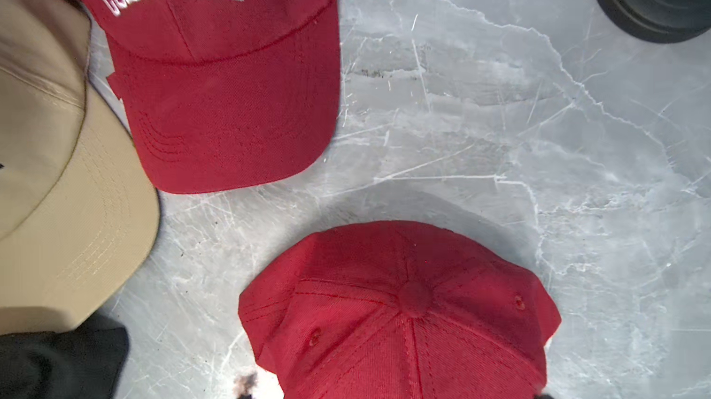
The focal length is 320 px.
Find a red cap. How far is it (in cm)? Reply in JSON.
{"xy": [400, 329], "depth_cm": 15.0}
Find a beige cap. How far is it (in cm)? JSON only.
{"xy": [53, 192], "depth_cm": 22.6}
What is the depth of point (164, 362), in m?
0.24
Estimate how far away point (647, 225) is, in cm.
24.1
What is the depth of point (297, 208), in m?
0.24
